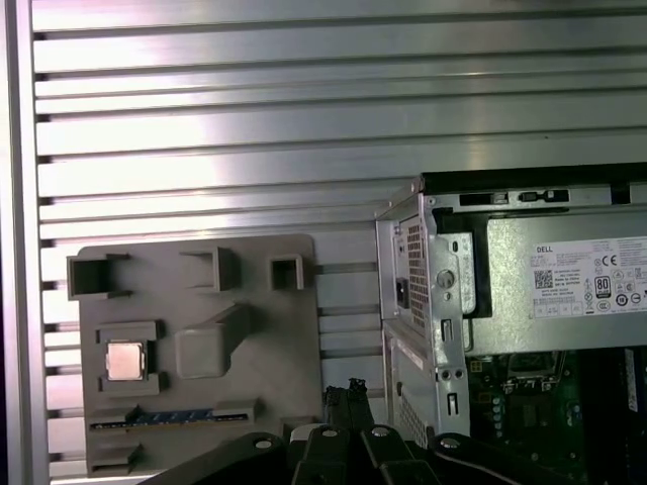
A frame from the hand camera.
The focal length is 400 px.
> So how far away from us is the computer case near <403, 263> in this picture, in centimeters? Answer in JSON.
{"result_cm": 33.3}
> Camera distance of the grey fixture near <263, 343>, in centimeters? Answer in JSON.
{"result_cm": 37.0}
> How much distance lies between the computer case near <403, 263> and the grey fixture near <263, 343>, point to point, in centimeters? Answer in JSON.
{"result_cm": 14.9}
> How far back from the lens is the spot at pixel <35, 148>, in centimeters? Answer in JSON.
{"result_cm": 37.8}
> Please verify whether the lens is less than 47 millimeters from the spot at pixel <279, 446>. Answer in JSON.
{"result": false}
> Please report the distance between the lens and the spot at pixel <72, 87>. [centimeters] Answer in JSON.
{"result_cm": 38.1}
